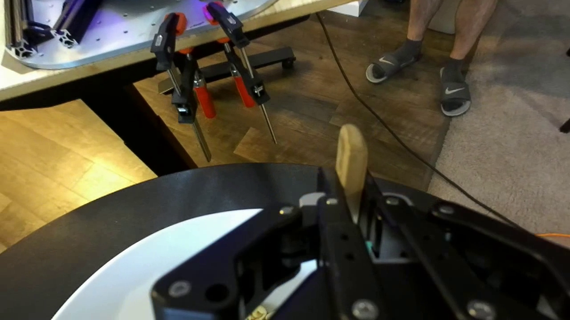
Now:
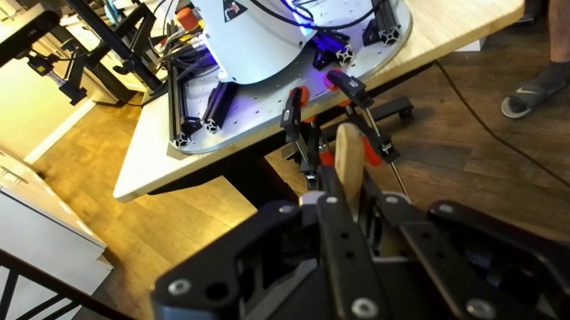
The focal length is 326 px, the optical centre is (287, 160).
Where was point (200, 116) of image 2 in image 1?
[51, 24]
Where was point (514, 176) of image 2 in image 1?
[365, 132]
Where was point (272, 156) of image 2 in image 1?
[146, 88]
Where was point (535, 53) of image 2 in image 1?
[398, 29]
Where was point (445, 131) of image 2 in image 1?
[319, 86]
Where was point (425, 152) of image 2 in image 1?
[300, 103]
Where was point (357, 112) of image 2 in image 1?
[235, 51]
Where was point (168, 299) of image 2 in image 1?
on the gripper
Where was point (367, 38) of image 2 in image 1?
out of view
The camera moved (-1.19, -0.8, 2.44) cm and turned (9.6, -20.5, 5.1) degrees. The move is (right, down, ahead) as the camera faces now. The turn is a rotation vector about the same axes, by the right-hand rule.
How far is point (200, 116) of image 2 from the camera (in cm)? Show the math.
Same point in image 1: (51, 24)
Lens distortion: small
Corrected for the turn = (51, 24) rotated by (-9.6, 20.5, -5.1) degrees = (197, 113)
Parallax in x = 197 - 200 = -3 px, too small to triangulate
Estimated depth ≈ 58.1 cm
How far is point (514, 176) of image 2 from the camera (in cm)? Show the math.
Same point in image 1: (365, 132)
Lens distortion: small
Corrected for the turn = (365, 132) rotated by (-9.6, 20.5, -5.1) degrees = (505, 173)
Parallax in x = 505 - 514 = -9 px, too small to triangulate
Estimated depth ≈ 117.8 cm
